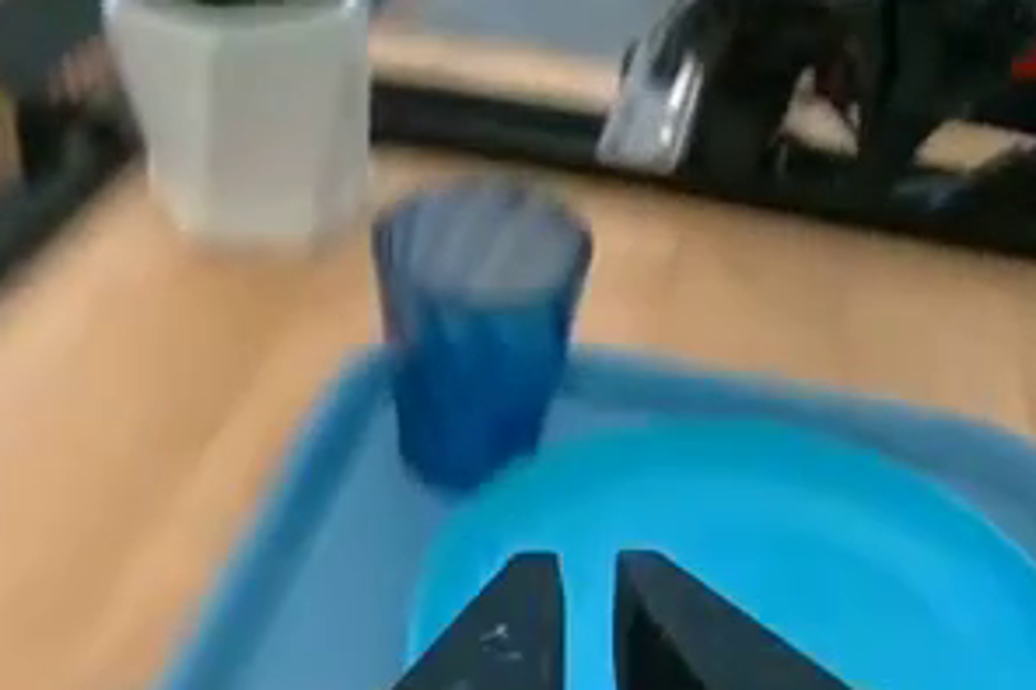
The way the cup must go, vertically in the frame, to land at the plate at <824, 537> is down.
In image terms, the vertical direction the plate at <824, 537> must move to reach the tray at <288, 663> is down.
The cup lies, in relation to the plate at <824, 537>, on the left side of it in the image.
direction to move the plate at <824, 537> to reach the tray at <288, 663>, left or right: left
